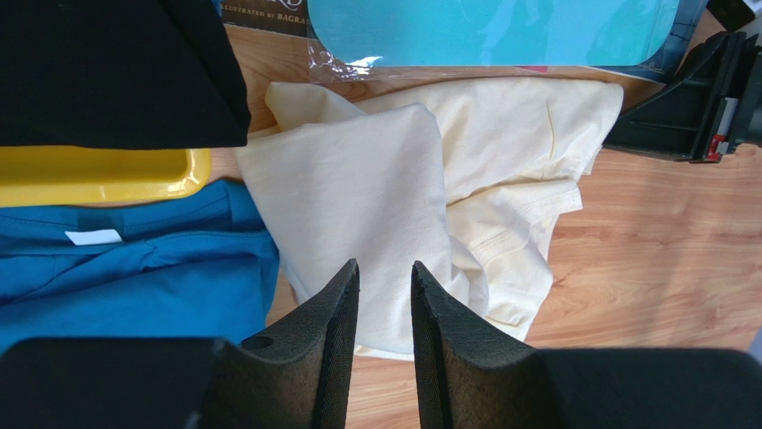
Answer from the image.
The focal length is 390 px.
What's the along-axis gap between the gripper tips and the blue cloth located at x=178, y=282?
5.2 centimeters
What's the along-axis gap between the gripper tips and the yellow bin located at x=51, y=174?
5.8 centimeters
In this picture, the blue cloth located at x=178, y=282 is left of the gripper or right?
Left
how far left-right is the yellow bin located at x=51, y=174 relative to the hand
16.9 centimeters to the left
